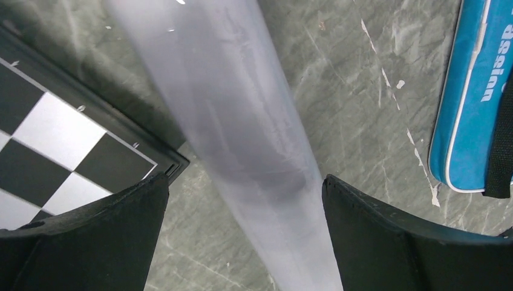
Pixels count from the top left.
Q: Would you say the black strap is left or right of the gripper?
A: right
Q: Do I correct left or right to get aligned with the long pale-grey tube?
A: left
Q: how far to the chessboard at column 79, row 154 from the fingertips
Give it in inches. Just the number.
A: 4.1
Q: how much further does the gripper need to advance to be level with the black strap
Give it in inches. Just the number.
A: 1.9
